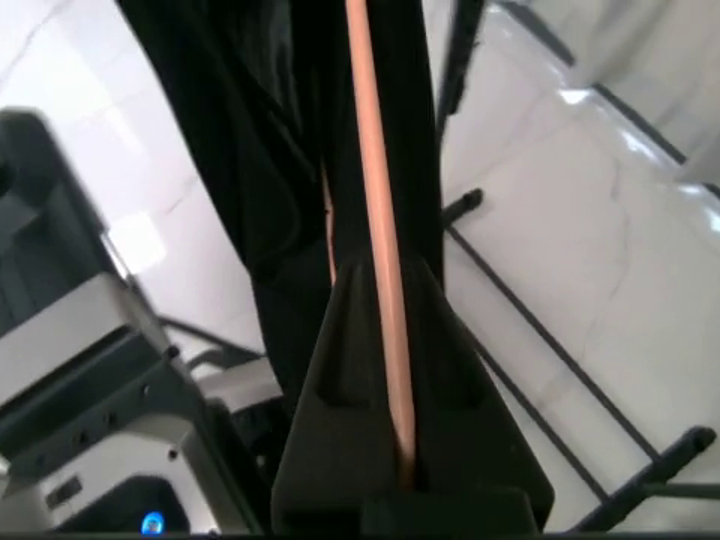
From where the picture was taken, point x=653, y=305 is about 1.224 m away.
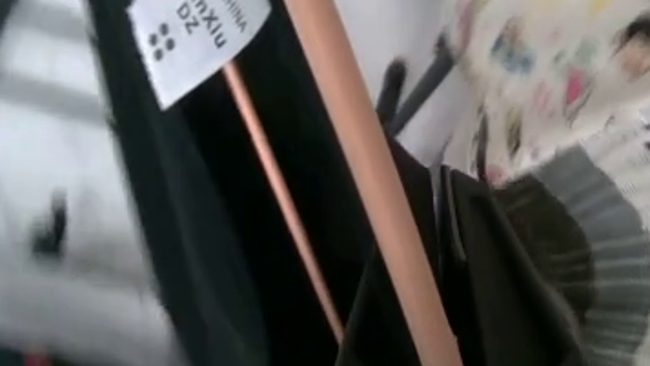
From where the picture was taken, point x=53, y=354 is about 0.807 m away.
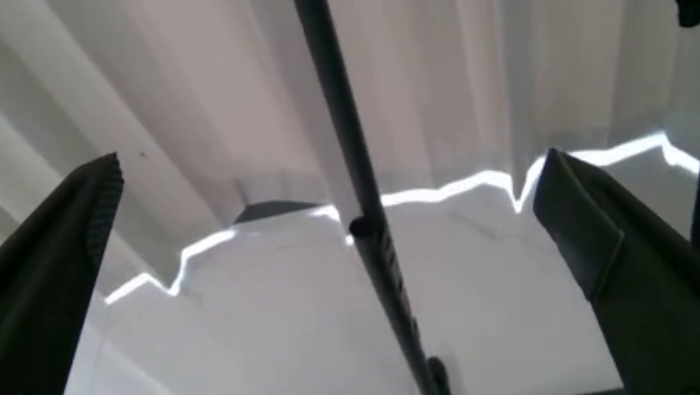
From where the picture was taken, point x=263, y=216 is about 1.591 m away.
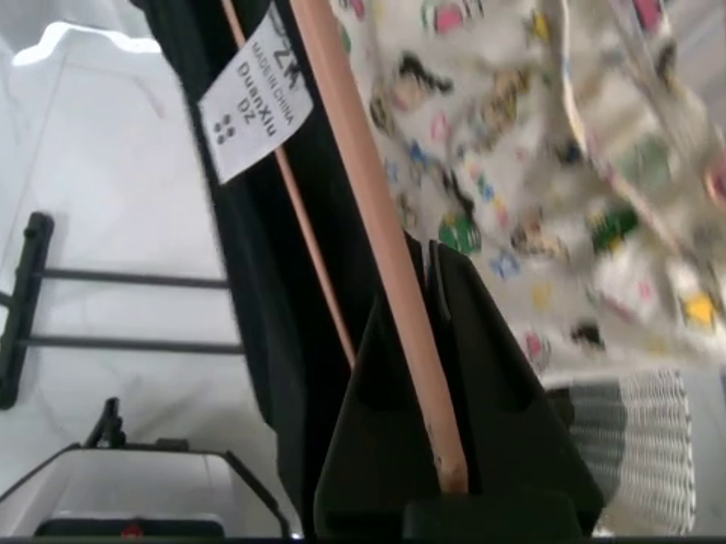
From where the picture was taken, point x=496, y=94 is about 0.312 m away.
